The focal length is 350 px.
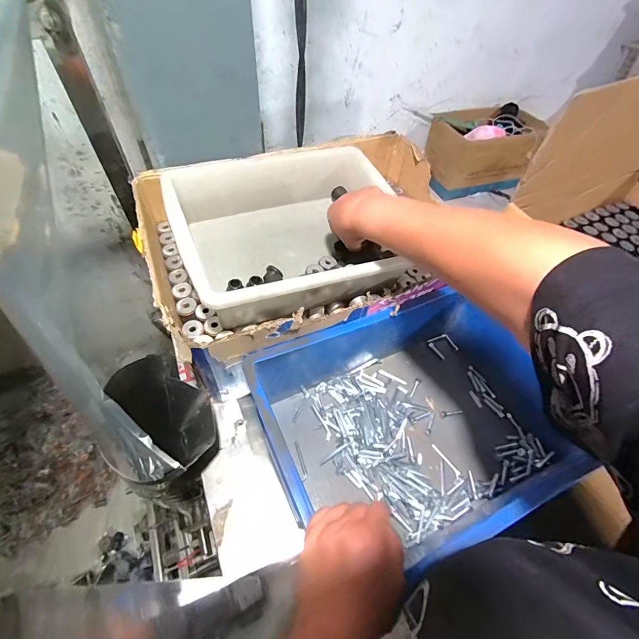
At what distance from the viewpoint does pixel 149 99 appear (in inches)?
18.20

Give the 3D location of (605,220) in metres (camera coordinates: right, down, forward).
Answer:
(0.606, -0.210, 0.735)

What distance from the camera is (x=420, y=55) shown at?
1.087 metres

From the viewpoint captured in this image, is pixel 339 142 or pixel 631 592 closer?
pixel 631 592

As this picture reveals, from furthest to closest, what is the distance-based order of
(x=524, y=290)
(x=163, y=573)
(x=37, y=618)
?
(x=163, y=573)
(x=524, y=290)
(x=37, y=618)

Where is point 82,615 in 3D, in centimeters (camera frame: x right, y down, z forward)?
(-6.8, 8.5, 10.0)

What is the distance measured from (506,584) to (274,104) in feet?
3.890

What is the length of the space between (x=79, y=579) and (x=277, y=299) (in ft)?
4.265

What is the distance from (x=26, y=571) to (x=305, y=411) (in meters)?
1.307

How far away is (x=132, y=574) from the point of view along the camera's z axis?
1141mm

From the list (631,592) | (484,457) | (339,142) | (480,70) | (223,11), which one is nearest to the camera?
(631,592)

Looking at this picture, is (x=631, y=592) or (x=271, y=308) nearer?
(x=631, y=592)

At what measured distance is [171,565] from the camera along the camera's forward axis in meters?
0.837

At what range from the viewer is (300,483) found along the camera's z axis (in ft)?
1.215

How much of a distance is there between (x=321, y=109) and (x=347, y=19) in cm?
22.5

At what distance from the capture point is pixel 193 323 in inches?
18.13

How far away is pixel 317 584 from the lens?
11.29 inches

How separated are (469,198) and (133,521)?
171.4cm

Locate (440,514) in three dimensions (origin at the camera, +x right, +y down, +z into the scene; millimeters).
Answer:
(167, 269, 478)

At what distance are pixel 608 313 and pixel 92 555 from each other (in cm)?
161.4

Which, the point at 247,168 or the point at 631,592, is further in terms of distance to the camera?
the point at 247,168

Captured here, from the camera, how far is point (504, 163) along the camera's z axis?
1251 millimetres

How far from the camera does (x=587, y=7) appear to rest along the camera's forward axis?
1.226 meters
